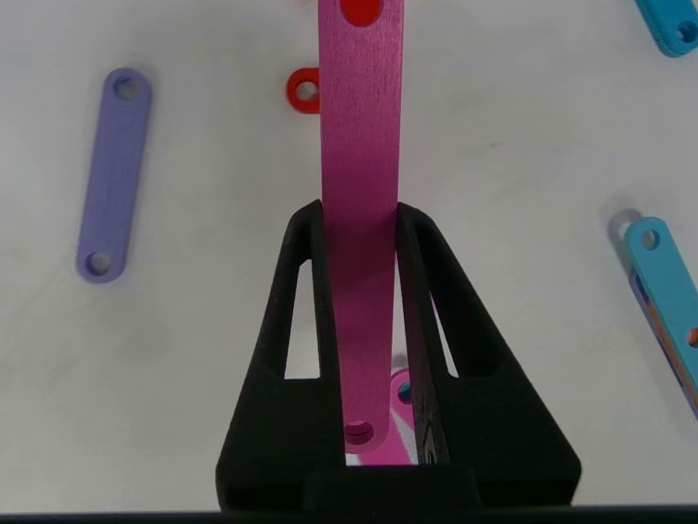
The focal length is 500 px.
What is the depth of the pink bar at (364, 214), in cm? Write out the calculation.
True size ≈ 1.7 cm
Opposite edges: (323, 215), (395, 214)
Size in the image = sqrt((395 - 323)^2 + (215 - 214)^2) = 72 px
Distance = focal length * true size / size in the image = 500 * 1.7 / 72 = 11.8 cm
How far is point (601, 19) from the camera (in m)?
0.231
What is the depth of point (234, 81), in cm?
21.4
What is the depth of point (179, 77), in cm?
21.2
